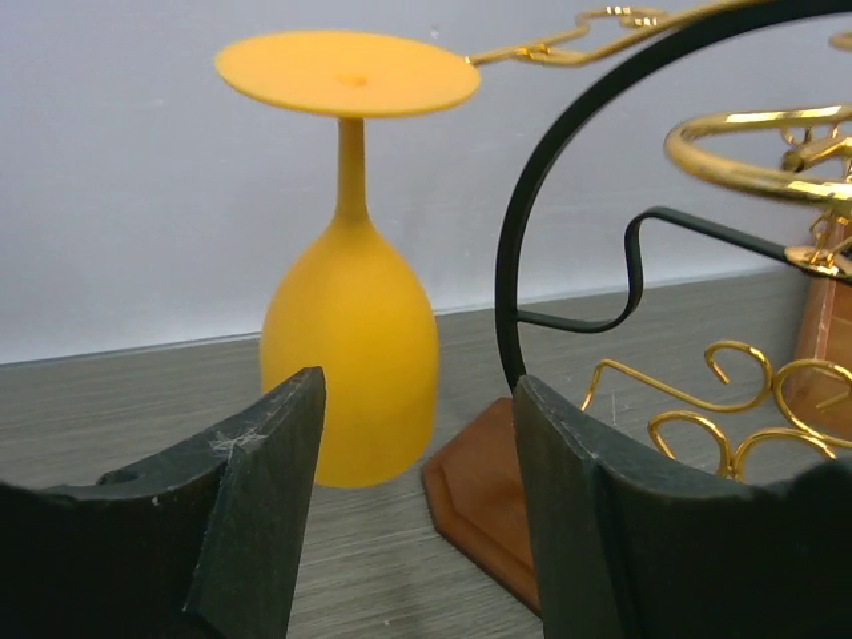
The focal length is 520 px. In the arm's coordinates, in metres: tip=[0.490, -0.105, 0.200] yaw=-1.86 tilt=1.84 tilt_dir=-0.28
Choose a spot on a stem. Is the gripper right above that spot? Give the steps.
Stem: at (350, 212)
Where the gripper would land: below the picture
Error right in the picture ≈ -0.025 m
Error up in the picture ≈ 0.054 m
Picture right, in the arm's axes = (cos(yaw), sin(yaw)) = (cos(-1.86), sin(-1.86)) = (-0.285, -0.958)
Picture up, in the arm's axes = (-sin(yaw), cos(yaw)) = (0.958, -0.285)
Move = error right * picture right + error up * picture up = -0.025 * (-0.285, -0.958) + 0.054 * (0.958, -0.285) = (0.059, 0.009) m
Target = tip + move = (0.490, -0.105) + (0.059, 0.009) = (0.549, -0.096) m
Length of the move = sqrt(0.059^2 + 0.009^2) = 0.060 m
Lined up (within 0.02 m)? 0.060 >= 0.02, so no
